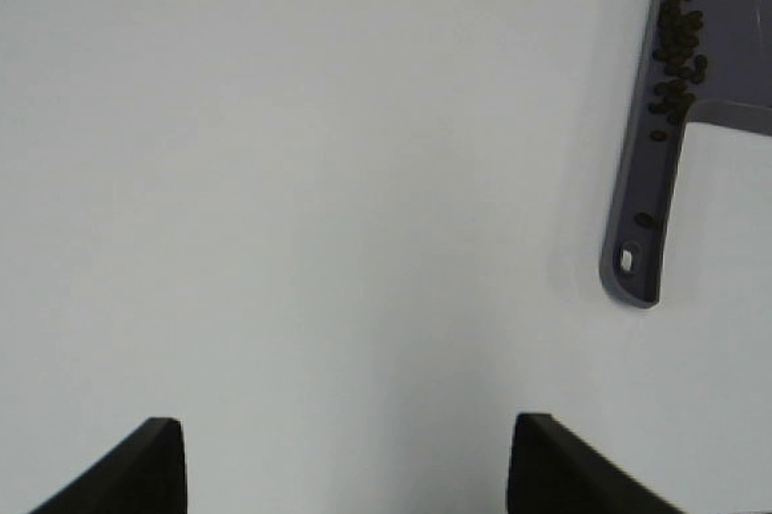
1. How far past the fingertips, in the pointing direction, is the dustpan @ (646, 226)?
0.267 m or so.
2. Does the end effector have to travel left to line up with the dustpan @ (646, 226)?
no
